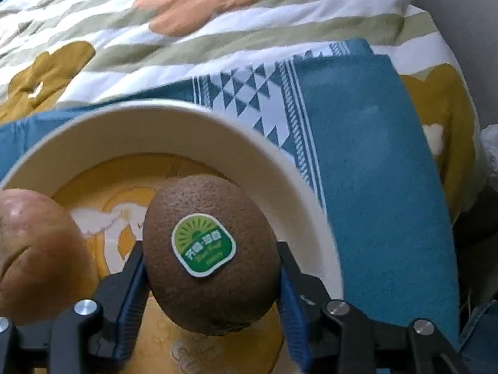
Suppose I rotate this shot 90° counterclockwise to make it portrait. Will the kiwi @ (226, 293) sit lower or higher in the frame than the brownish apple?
Higher.
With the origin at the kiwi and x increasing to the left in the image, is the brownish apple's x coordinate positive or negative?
Positive.
